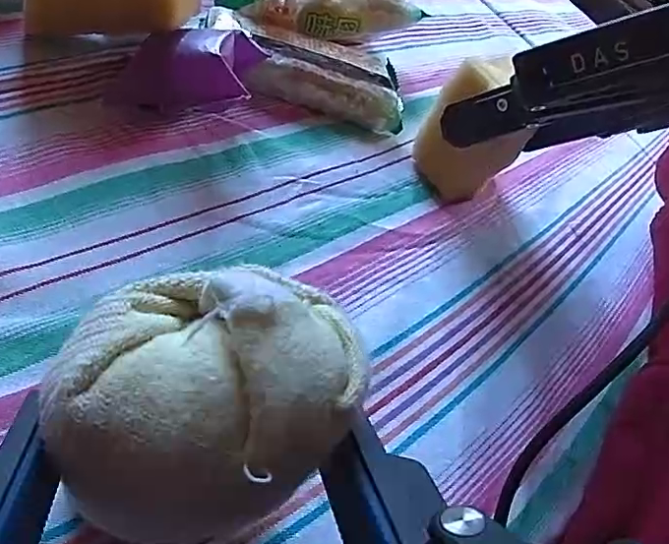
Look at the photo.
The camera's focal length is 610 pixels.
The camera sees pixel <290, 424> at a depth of 0.093 m.
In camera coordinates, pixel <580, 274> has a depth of 0.299 m.
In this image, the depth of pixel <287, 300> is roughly 0.101 m.
